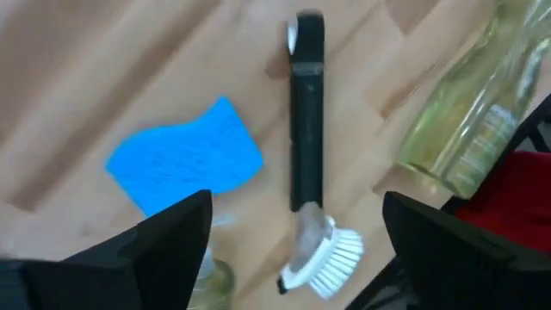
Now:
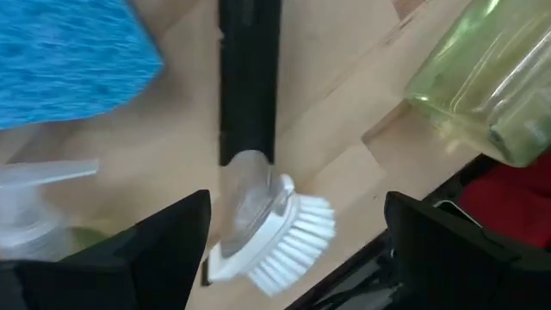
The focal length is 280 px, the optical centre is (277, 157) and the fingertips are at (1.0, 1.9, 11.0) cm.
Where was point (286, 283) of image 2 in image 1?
[335, 287]
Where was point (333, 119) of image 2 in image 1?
[353, 179]
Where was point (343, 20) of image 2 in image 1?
[353, 126]
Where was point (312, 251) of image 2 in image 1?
[350, 262]
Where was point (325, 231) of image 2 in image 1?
[357, 249]
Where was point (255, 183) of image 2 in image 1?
[312, 222]
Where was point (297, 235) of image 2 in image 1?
[339, 253]
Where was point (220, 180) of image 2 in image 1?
[289, 222]
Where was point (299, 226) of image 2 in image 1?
[340, 247]
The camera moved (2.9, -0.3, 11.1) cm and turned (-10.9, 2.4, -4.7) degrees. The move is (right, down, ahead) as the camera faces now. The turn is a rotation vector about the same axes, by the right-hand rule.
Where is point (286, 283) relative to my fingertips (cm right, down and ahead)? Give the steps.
In image 1: (335, 287)
Lens distortion: small
Without the rotation = (335, 287) rotated by (10.9, -2.4, 4.7) degrees = (311, 230)
Shift in y = 230 - 283 = -53 px
Pixels from centre = 230 - 157 = 73 px
Depth = (focal length * move down - pixels from centre * move ahead) / shift = (280 * (-0.3) - 73 * 11.1) / (-53) = (-84 - 810.3) / (-53) = -894.3 / (-53) = 16.9 cm
Right of the camera = (x - centre x) * depth / focal length = (286 - 277) * 16.9 / 280 = 0.5 cm
Down from the camera = (y - centre y) * depth / focal length = (283 - 157) * 16.9 / 280 = 7.6 cm
From the fingertips = (right, down, depth) - fingertips = (0.5, 7.6, 16.9) - (1.0, 1.9, 11.0) = (-0.5, 5.7, 5.9) cm
Is that point where the fingertips would close? no
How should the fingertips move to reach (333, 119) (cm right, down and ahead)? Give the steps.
In image 1: (353, 179)
Lens distortion: small
Without the rotation = (353, 179) rotated by (10.9, -2.4, 4.7) degrees = (341, 131)
Shift in y = 131 - 119 = 12 px
Pixels from centre = 131 - 157 = -26 px
Depth = (focal length * move down - pixels from centre * move ahead) / shift = (280 * (-0.3) - (-26) * 11.1) / 12 = (-84 - (-288.6)) / 12 = 204.6 / 12 = 17.1 cm
Right of the camera = (x - centre x) * depth / focal length = (333 - 277) * 17.1 / 280 = 3.4 cm
Down from the camera = (y - centre y) * depth / focal length = (119 - 157) * 17.1 / 280 = -2.3 cm
From the fingertips = (right, down, depth) - fingertips = (3.4, -2.3, 17.1) - (1.0, 1.9, 11.0) = (2.4, -4.2, 6.1) cm
Is that point where the fingertips would close? no
